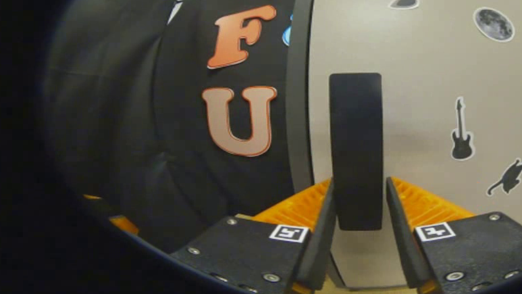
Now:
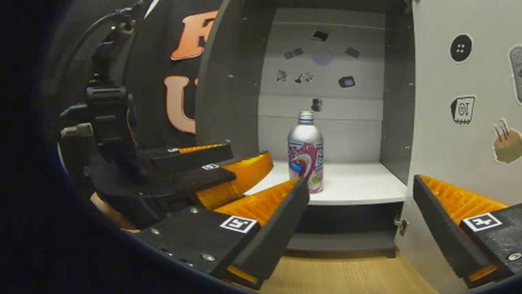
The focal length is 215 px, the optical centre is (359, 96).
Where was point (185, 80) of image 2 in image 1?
[228, 92]
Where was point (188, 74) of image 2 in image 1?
[231, 84]
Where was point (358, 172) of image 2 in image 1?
hidden
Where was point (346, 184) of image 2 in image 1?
hidden
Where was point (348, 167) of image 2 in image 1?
hidden
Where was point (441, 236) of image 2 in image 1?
on the gripper
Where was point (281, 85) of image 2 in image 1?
hidden
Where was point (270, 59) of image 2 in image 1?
hidden
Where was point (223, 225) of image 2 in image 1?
on the gripper
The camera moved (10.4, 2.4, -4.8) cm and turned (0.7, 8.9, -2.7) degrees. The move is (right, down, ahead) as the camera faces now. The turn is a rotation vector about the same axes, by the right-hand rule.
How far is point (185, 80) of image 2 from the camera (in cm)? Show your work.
Match in image 1: (228, 92)
Lens distortion: too large to triangulate
Estimated depth ≈ 65.8 cm
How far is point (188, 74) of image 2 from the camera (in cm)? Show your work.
Match in image 1: (231, 84)
Lens distortion: too large to triangulate
Estimated depth ≈ 66.3 cm
